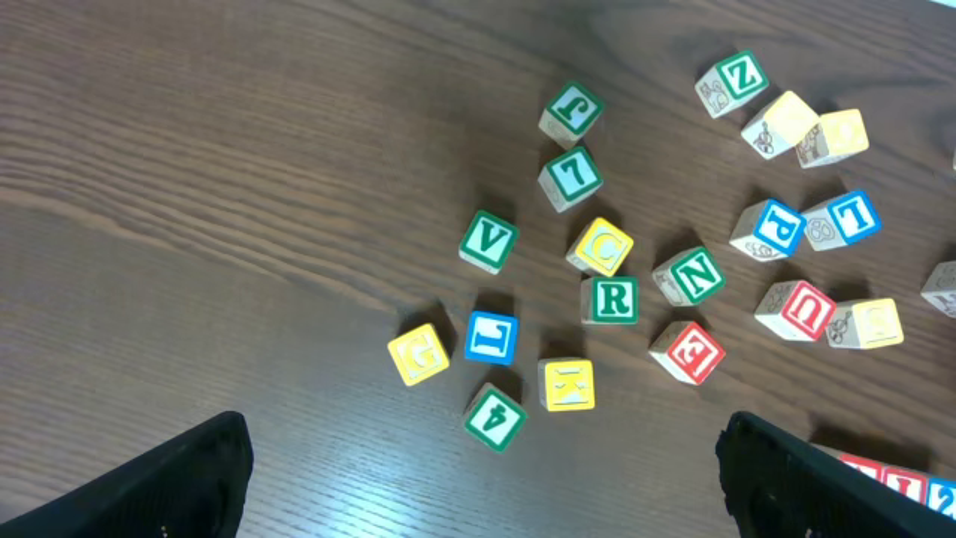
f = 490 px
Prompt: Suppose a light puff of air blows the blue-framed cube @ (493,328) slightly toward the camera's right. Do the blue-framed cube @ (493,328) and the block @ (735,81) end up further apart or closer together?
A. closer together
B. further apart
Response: A

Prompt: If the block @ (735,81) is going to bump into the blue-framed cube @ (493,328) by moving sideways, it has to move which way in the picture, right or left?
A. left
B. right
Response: A

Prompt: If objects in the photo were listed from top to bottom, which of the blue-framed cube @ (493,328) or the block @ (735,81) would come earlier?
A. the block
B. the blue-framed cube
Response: A

